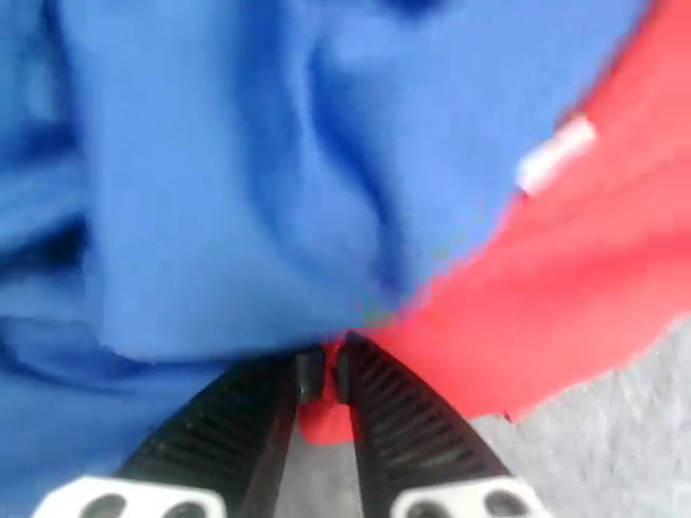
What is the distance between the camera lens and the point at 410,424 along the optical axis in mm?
95

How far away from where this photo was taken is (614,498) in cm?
17.1

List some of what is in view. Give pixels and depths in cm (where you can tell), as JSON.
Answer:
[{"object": "blue shirt", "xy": [217, 182], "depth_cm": 6.4}, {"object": "red shirt", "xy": [571, 269]}]

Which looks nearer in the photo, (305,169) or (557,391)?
(305,169)

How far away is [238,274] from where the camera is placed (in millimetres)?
64

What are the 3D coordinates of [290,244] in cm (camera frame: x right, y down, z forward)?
(-0.9, -0.2, 6.7)

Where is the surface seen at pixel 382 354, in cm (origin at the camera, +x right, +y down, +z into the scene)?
(0.7, 2.4, 12.0)

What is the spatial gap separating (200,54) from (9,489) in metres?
0.080

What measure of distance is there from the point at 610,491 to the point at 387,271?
15.1cm

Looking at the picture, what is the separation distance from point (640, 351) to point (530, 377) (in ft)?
0.173

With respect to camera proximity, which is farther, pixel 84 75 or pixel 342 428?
pixel 342 428

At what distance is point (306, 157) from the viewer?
0.074 m

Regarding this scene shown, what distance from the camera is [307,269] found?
0.223ft

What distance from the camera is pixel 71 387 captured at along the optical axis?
0.083m

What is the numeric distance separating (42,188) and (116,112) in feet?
0.045

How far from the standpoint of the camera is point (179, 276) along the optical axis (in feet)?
0.201

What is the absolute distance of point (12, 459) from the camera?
7.7 cm

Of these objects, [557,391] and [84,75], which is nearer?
[84,75]
